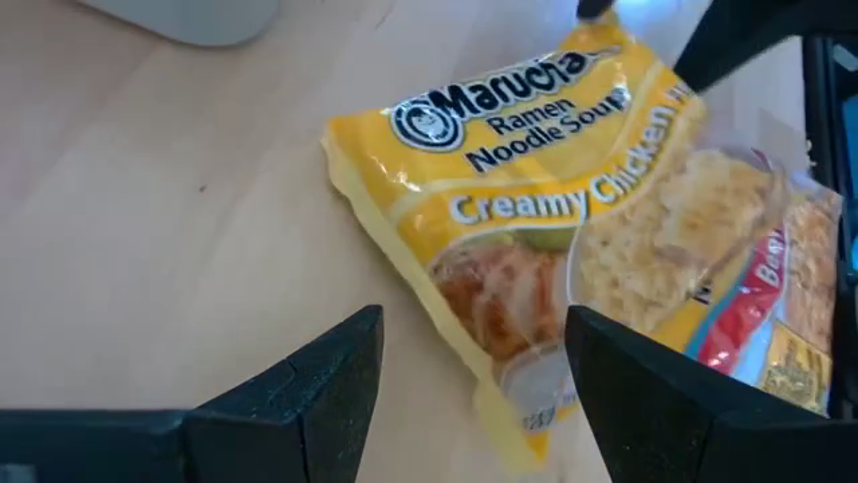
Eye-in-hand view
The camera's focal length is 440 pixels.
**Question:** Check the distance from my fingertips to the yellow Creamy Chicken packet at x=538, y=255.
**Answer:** 3.5 cm

